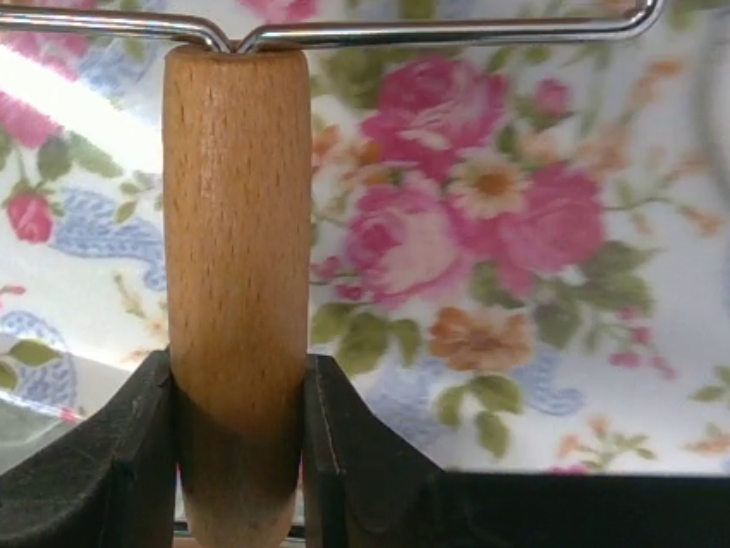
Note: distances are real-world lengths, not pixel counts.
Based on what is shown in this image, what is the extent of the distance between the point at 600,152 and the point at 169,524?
0.393 ft

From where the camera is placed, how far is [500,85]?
164mm

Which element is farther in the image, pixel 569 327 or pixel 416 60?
pixel 569 327

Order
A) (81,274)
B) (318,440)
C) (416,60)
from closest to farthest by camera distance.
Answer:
(318,440)
(416,60)
(81,274)

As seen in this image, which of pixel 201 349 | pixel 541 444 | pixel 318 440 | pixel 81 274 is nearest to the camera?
pixel 318 440

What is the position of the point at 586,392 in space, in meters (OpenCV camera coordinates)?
(0.056, 0.030, 0.197)

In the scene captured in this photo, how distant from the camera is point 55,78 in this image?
0.163 meters

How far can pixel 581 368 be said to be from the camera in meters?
0.194

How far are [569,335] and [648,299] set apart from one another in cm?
2.0

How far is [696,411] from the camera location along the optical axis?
0.653ft

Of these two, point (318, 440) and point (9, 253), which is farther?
point (9, 253)

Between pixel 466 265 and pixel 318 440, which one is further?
pixel 466 265

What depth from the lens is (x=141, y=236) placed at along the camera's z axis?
0.179 metres

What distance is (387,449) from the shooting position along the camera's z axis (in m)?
0.094

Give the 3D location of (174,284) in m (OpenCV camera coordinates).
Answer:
(-0.031, 0.002, 0.119)

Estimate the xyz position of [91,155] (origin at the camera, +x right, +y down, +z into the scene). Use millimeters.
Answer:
(-65, -28, 170)

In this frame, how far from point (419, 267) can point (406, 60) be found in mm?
48

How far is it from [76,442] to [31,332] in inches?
4.37

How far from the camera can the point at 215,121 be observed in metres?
0.107

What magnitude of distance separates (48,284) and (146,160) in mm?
44

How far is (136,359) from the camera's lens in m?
0.194

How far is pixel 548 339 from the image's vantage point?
190 millimetres

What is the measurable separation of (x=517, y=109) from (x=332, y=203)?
4.6 centimetres
